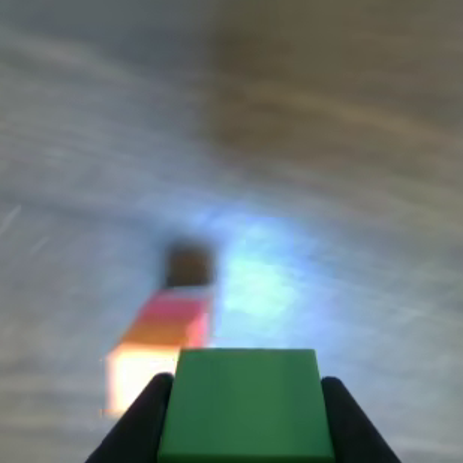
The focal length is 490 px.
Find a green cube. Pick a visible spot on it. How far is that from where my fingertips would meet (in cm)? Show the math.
Where the fingertips would meet: at (248, 397), depth ~ 9.8 cm
Green cube: at (247, 462), depth ~ 7.4 cm
Ahead = object depth - fingertip depth = 7.4 - 9.8 = -2.4 cm
Right of the fingertips ~ 0.0 cm
Down from the fingertips ~ 0.3 cm
Total distance = sqrt(ahead**2 + right**2 + down**2) = sqrt((-2.4)**2 + 0.0**2 + 0.3**2) = 2.4 cm
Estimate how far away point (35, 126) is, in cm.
22.5
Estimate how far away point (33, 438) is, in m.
0.266
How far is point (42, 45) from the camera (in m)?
0.216
